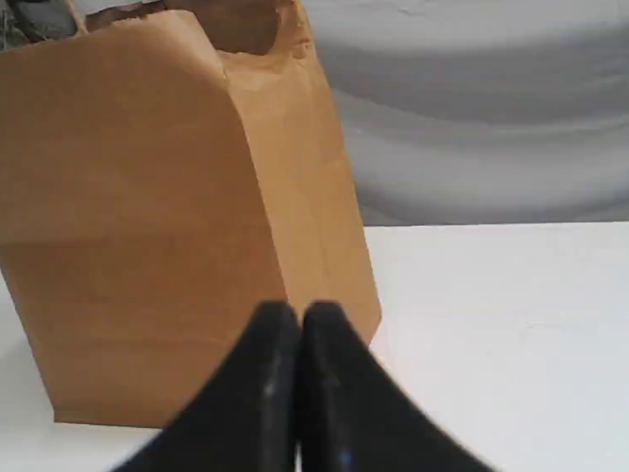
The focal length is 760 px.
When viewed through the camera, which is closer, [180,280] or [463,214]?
[180,280]

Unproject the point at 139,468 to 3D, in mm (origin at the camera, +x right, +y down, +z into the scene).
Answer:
(-16, 21, 70)

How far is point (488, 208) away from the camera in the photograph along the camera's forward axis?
110.5 centimetres

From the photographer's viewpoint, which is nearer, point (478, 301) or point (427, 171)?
point (478, 301)

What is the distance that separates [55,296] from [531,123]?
776mm

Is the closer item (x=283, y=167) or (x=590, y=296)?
(x=283, y=167)

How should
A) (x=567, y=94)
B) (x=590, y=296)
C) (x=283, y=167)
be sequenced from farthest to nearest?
(x=567, y=94), (x=590, y=296), (x=283, y=167)

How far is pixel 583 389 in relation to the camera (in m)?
0.447

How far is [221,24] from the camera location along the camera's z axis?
559mm

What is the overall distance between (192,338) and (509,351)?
0.668ft

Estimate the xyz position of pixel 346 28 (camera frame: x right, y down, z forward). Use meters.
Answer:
(0.049, -0.313, 1.124)

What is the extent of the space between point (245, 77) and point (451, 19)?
0.780m

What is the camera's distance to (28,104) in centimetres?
37.8

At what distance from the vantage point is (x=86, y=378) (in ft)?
1.563

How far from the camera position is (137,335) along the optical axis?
44.0cm

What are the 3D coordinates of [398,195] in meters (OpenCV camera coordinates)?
(0.127, -0.062, 1.144)

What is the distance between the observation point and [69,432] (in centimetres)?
49.6

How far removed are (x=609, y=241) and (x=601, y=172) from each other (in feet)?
1.554

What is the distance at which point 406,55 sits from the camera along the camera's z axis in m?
1.091

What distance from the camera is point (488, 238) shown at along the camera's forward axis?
2.124 ft

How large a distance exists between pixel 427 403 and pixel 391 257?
202 mm

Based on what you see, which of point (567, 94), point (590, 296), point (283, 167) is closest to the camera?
point (283, 167)

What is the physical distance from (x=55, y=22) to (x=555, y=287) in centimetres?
66.5
